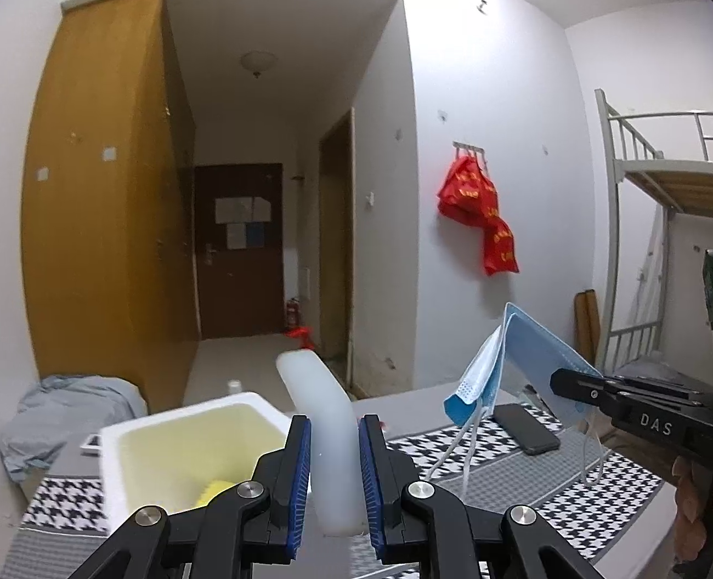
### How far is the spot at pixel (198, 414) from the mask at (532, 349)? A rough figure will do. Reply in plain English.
Approximately 306 millimetres.

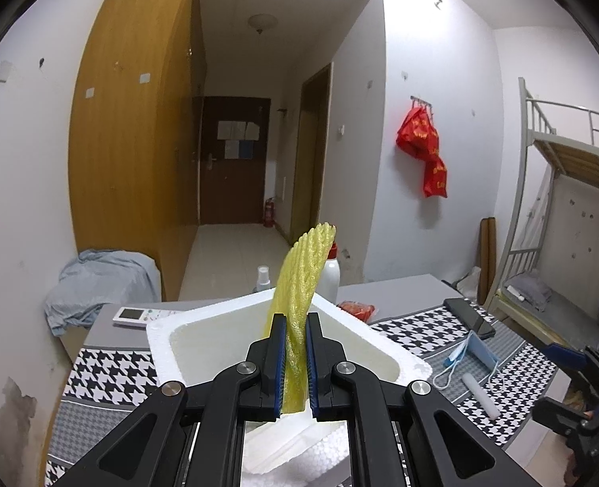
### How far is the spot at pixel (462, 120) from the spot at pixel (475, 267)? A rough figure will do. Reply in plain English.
Approximately 1340 millimetres.

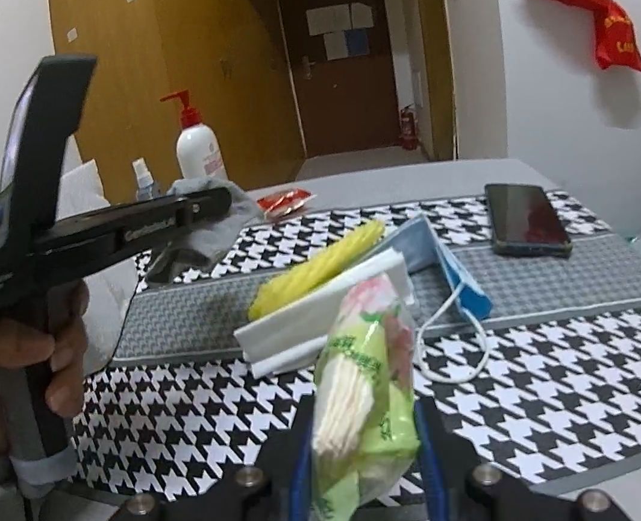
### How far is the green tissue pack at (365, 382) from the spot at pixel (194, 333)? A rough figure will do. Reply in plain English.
Approximately 242 millimetres.

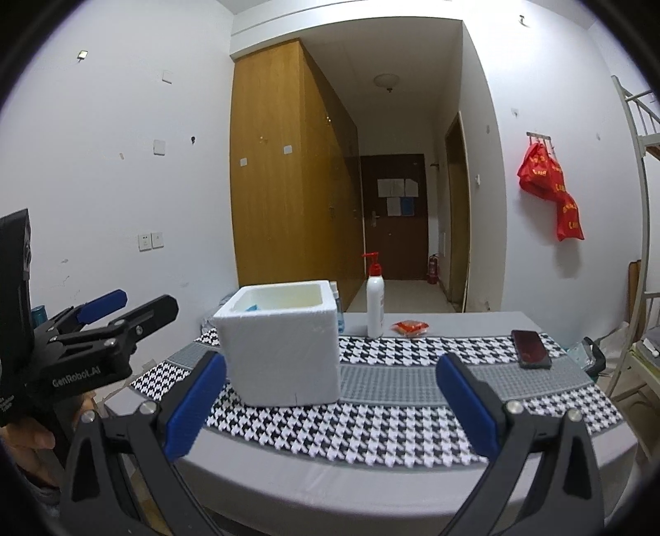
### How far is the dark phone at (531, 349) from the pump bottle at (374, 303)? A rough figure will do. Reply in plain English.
Approximately 387 millimetres.

